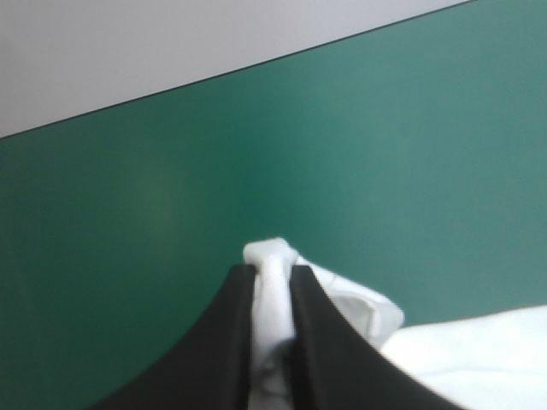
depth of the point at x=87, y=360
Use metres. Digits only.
0.300
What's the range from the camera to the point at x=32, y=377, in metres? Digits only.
0.303
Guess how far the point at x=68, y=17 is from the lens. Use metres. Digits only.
0.424
